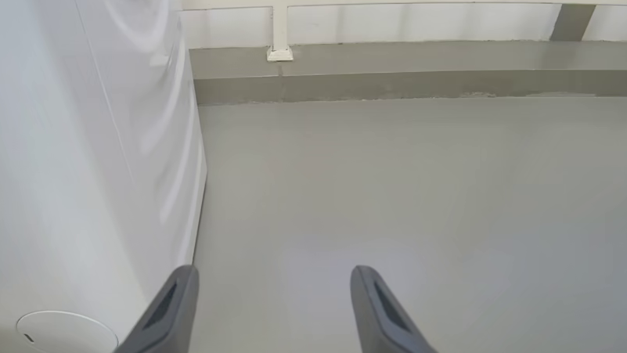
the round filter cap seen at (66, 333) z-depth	0.356 m
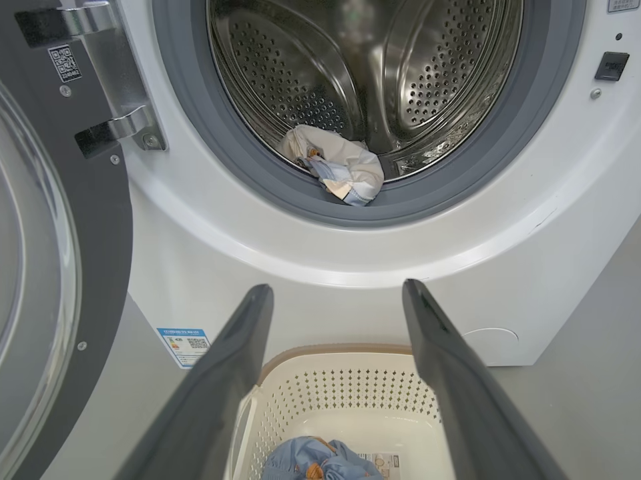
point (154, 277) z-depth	0.375 m
